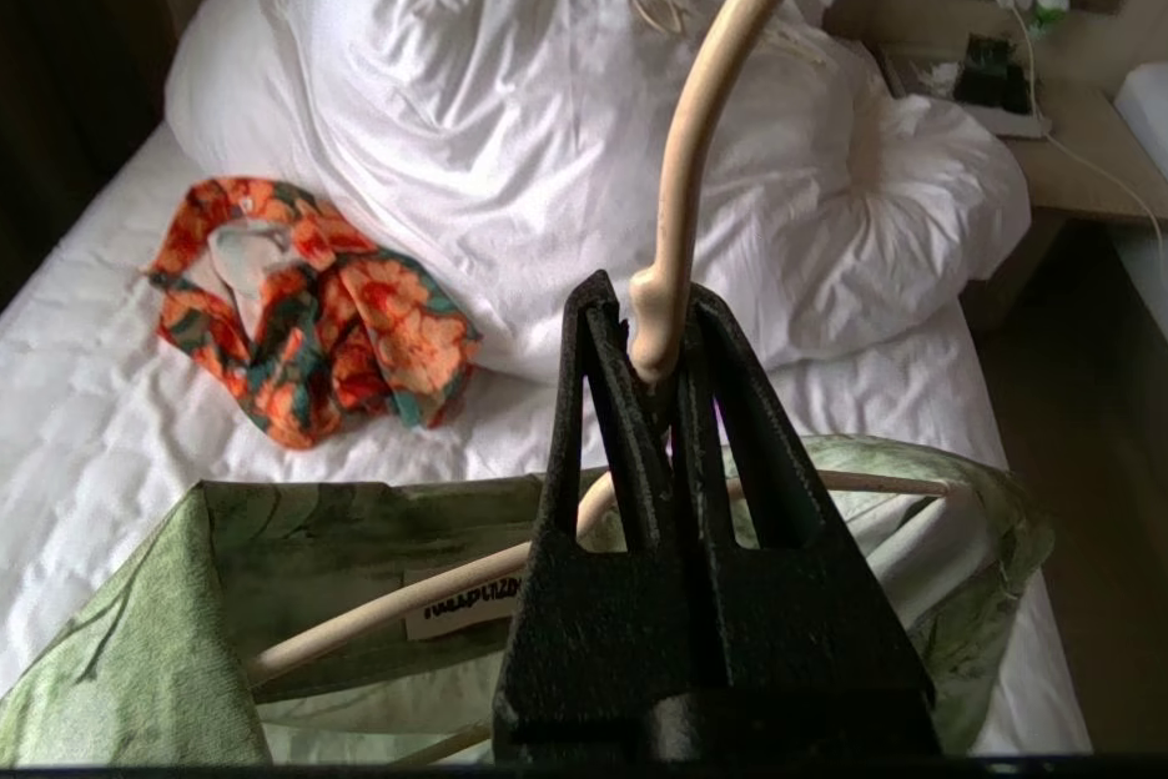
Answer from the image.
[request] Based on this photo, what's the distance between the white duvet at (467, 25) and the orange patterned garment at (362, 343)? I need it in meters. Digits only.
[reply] 0.344
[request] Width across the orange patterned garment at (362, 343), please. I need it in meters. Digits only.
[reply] 0.229
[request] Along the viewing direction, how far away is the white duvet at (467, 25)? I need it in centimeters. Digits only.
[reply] 82.6
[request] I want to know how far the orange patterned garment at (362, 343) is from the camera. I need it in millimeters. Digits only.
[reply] 833
